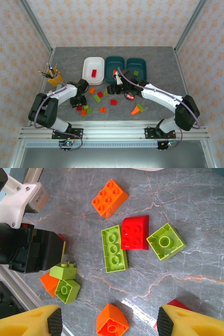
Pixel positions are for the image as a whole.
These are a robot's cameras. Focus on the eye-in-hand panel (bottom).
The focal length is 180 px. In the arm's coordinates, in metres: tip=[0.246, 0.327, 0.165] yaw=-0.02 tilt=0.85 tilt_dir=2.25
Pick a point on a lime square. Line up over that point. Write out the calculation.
Lime square: at (166, 241)
Spot straight below the gripper: (183, 290)
Error right in the image ≈ -0.011 m
Error up in the image ≈ 0.056 m
Image right, in the arm's axes = (cos(yaw), sin(yaw)) = (cos(-0.02), sin(-0.02)) = (1.000, -0.020)
Image up, in the arm's axes = (-sin(yaw), cos(yaw)) = (0.020, 1.000)
Move = error right × image right + error up × image up = -0.011 × (1.000, -0.020) + 0.056 × (0.020, 1.000) = (-0.010, 0.056) m
New position = tip + move = (0.246, 0.327) + (-0.010, 0.056) = (0.236, 0.383) m
Distance to move = √((-0.010)² + 0.056²) = 0.057 m
Lined up before moving (within 0.02 m)? 0.057 ≥ 0.02, so no
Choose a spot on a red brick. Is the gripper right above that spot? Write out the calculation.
Red brick: at (135, 232)
Spot straight below the gripper: (183, 290)
Error right in the image ≈ -0.048 m
Error up in the image ≈ 0.070 m
Image right, in the arm's axes = (cos(yaw), sin(yaw)) = (cos(-0.02), sin(-0.02)) = (1.000, -0.020)
Image up, in the arm's axes = (-sin(yaw), cos(yaw)) = (0.020, 1.000)
Move = error right × image right + error up × image up = -0.048 × (1.000, -0.020) + 0.070 × (0.020, 1.000) = (-0.047, 0.071) m
New position = tip + move = (0.246, 0.327) + (-0.047, 0.071) = (0.199, 0.398) m
Distance to move = √((-0.047)² + 0.071²) = 0.085 m
Lined up (within 0.02 m)? 0.085 ≥ 0.02, so no
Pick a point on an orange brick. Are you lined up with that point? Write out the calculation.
Orange brick: at (109, 197)
Spot straight below the gripper: (183, 290)
Error right in the image ≈ -0.086 m
Error up in the image ≈ 0.125 m
Image right, in the arm's axes = (cos(yaw), sin(yaw)) = (cos(-0.02), sin(-0.02)) = (1.000, -0.020)
Image up, in the arm's axes = (-sin(yaw), cos(yaw)) = (0.020, 1.000)
Move = error right × image right + error up × image up = -0.086 × (1.000, -0.020) + 0.125 × (0.020, 1.000) = (-0.083, 0.127) m
New position = tip + move = (0.246, 0.327) + (-0.083, 0.127) = (0.163, 0.454) m
Distance to move = √((-0.083)² + 0.127²) = 0.152 m
Lined up (within 0.02 m)? 0.152 ≥ 0.02, so no
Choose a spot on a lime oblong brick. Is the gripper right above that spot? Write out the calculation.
Lime oblong brick: at (114, 248)
Spot straight below the gripper: (183, 290)
Error right in the image ≈ -0.091 m
Error up in the image ≈ 0.055 m
Image right, in the arm's axes = (cos(yaw), sin(yaw)) = (cos(-0.02), sin(-0.02)) = (1.000, -0.020)
Image up, in the arm's axes = (-sin(yaw), cos(yaw)) = (0.020, 1.000)
Move = error right × image right + error up × image up = -0.091 × (1.000, -0.020) + 0.055 × (0.020, 1.000) = (-0.090, 0.057) m
New position = tip + move = (0.246, 0.327) + (-0.090, 0.057) = (0.156, 0.384) m
Distance to move = √((-0.090)² + 0.057²) = 0.107 m
Lined up (within 0.02 m)? 0.107 ≥ 0.02, so no
